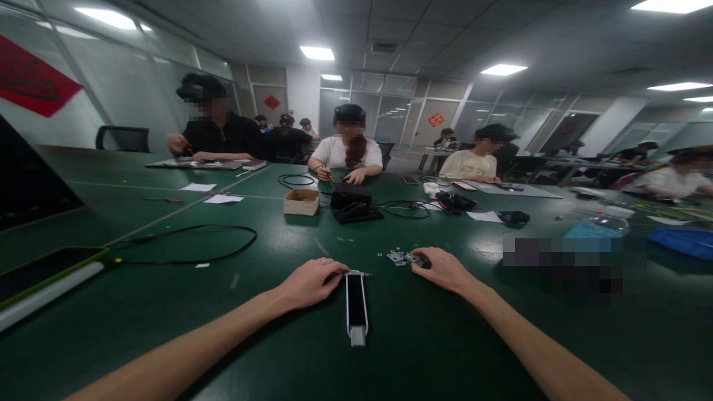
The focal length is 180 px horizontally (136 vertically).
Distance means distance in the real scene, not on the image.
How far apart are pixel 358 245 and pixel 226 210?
451 mm

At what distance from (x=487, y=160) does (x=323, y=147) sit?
123.4 cm

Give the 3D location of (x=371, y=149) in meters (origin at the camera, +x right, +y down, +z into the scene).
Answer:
(0.092, -0.419, 1.153)

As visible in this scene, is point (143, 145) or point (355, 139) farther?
point (143, 145)

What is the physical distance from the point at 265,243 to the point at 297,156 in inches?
100.95

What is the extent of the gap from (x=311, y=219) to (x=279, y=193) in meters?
0.283

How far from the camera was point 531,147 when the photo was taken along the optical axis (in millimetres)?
6389

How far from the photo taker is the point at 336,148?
3.853 feet

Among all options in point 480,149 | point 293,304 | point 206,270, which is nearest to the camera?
point 293,304

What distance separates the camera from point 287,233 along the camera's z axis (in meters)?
0.488

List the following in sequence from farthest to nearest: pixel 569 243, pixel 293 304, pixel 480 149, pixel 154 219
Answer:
pixel 480 149 > pixel 154 219 > pixel 569 243 > pixel 293 304

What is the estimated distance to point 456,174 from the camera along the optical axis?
1.434 metres

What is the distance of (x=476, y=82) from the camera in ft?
15.718

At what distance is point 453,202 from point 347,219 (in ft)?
1.563

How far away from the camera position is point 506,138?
1.283m

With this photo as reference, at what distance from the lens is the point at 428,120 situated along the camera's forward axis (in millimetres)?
5342

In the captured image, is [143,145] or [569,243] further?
[143,145]

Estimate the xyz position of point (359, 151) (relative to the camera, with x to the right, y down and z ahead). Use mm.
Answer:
(17, -401, 1146)

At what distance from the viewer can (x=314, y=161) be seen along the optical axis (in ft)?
3.609

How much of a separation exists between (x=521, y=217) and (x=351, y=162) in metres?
0.865

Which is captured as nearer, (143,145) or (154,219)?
(154,219)

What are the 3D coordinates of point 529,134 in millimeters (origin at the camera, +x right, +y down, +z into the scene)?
(6272, -3210, 6941)

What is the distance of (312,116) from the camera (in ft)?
15.342
